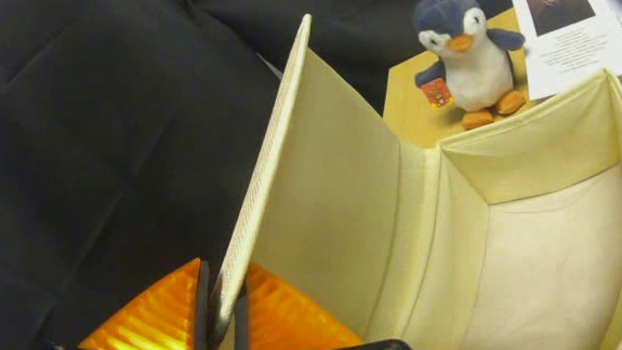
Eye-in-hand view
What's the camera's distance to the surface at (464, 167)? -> The surface at (464, 167) sits about 369 mm away.
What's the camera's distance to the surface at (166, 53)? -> The surface at (166, 53) sits about 776 mm away.
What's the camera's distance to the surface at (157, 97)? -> The surface at (157, 97) sits about 759 mm away.
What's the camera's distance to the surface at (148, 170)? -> The surface at (148, 170) sits about 734 mm away.
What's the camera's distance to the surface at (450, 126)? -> The surface at (450, 126) sits about 605 mm away.
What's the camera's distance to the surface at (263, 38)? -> The surface at (263, 38) sits about 946 mm away.
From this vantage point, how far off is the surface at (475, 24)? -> It's roughly 399 mm from the lens.
